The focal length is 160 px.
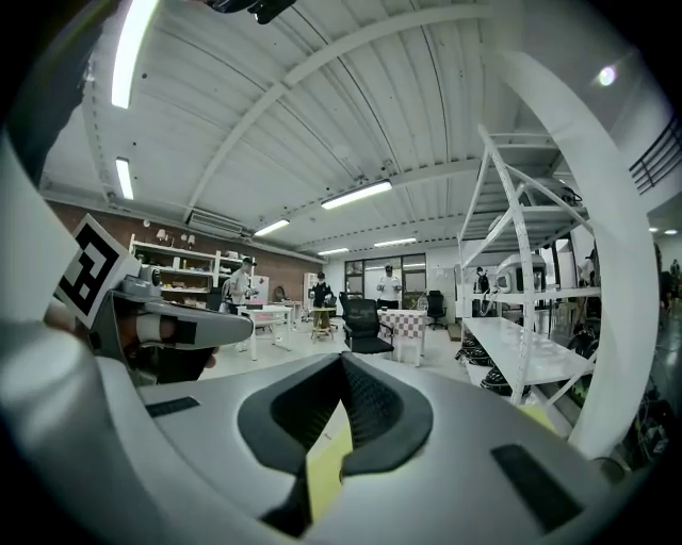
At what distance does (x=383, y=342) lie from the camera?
71.96 inches

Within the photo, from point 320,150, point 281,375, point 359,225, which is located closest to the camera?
point 281,375

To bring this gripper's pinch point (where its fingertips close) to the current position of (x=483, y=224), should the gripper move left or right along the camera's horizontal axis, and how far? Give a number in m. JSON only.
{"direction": "right", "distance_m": 1.654}

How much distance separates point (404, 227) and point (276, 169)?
3.172m

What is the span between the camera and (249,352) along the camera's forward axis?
234.8 centimetres

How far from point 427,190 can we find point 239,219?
13.713 ft

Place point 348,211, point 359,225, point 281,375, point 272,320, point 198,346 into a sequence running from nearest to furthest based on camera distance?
point 281,375, point 198,346, point 272,320, point 348,211, point 359,225

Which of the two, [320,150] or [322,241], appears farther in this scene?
[322,241]

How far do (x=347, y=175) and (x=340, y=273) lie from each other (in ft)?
10.274

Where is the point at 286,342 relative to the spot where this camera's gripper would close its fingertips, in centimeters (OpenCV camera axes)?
(-113.7, 135.3, 293.3)

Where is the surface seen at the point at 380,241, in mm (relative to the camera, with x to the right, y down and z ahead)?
(1082, -904, 4381)

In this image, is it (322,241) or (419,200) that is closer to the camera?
(419,200)

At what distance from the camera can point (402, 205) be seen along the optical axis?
311.2 centimetres

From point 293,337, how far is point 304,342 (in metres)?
0.407

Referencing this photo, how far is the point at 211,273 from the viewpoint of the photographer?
3041 mm

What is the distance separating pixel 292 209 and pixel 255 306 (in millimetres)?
2145

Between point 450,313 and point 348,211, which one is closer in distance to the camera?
point 348,211

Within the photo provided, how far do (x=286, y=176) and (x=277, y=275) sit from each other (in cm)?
334.8

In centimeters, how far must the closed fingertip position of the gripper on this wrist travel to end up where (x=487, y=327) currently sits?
216.1

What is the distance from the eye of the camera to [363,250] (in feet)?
16.363

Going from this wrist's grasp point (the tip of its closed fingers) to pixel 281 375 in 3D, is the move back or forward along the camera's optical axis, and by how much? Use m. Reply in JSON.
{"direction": "back", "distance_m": 0.034}

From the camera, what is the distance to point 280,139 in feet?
5.133

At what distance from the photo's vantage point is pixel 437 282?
178.22 inches

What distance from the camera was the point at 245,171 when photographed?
6.594ft

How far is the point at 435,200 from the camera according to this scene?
109.23 inches

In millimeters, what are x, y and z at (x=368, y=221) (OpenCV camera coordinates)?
(655, -1303, 3933)

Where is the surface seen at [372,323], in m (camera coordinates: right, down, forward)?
(0.399, 0.659, 2.058)
